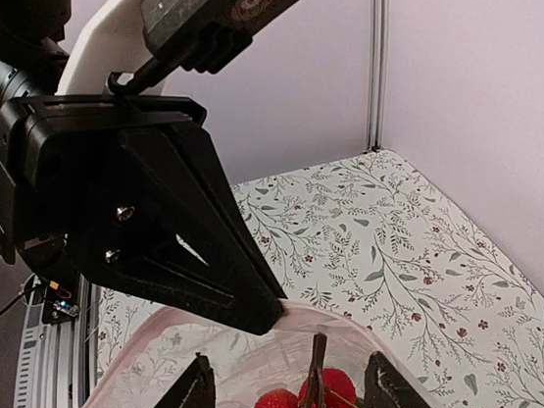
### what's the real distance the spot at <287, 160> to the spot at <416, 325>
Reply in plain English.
Straight-line distance, the spot at <287, 160> to the spot at <416, 325>: 20.2 in.

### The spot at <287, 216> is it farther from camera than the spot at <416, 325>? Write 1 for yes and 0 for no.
1

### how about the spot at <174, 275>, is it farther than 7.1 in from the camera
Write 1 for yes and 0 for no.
0

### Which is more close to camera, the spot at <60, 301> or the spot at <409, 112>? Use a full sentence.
Looking at the spot at <60, 301> and the spot at <409, 112>, the camera sits closer to the spot at <60, 301>.

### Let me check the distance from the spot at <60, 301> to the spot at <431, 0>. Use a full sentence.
A straight line from the spot at <60, 301> to the spot at <431, 0> would be 34.5 in long.

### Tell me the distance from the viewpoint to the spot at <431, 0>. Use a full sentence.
The depth of the spot at <431, 0> is 19.9 in.

